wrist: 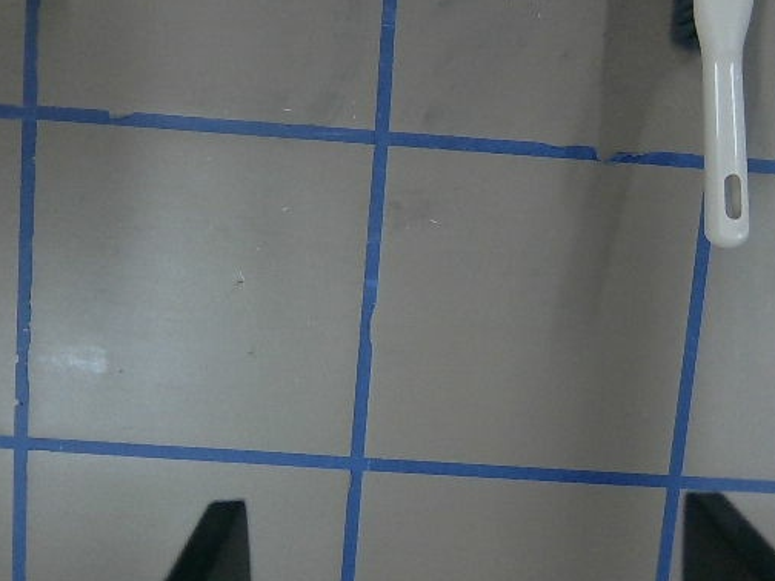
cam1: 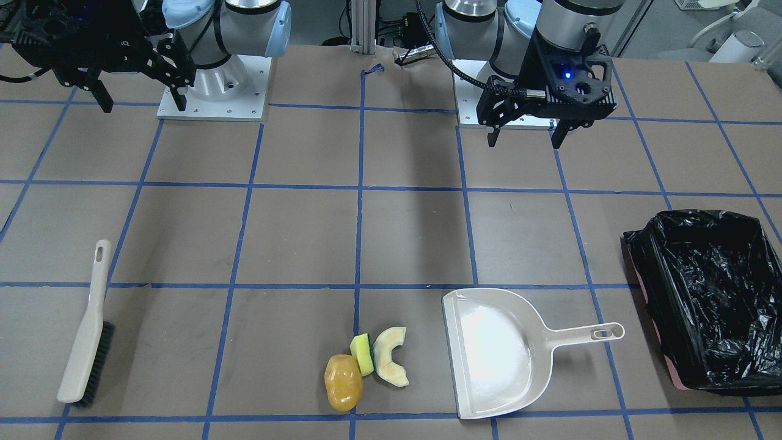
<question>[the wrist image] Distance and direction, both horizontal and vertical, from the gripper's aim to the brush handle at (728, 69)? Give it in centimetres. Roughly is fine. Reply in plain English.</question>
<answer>Shift 19 cm right and 14 cm up.</answer>
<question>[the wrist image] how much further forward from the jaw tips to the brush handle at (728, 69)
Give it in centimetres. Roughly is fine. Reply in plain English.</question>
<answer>Around 30 cm to go.</answer>
